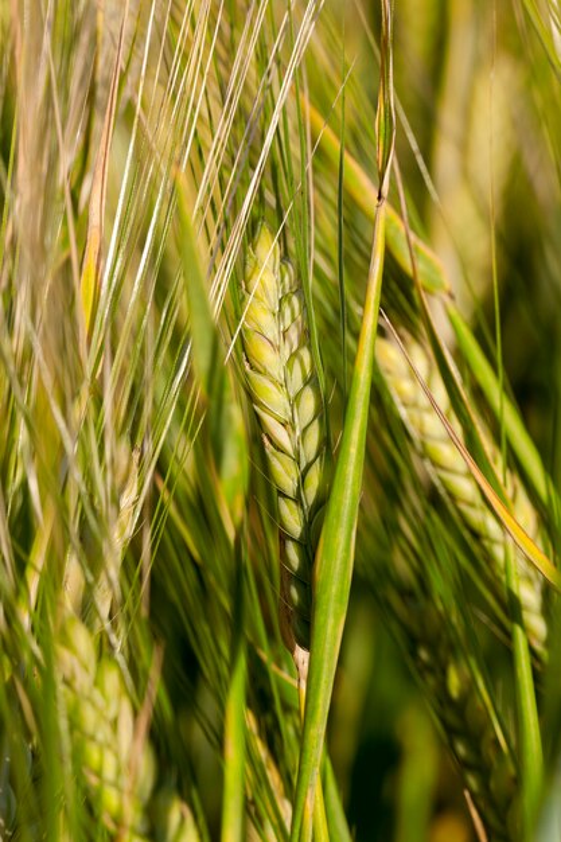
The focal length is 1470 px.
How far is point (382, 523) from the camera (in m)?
0.337
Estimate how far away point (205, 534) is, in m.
0.297
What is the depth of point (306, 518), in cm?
24.5
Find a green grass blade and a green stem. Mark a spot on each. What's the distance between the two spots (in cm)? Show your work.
Green grass blade: pixel (503, 405), depth: about 29.3 cm
Green stem: pixel (524, 702), depth: about 26.7 cm
Offset across the image: about 5.4 cm
Depth offset = 29.3 - 26.7 = 2.6 cm
Distance = sqrt(offset across the image^2 + depth offset^2) = sqrt(5.4^2 + 2.6^2) = 6.0 cm
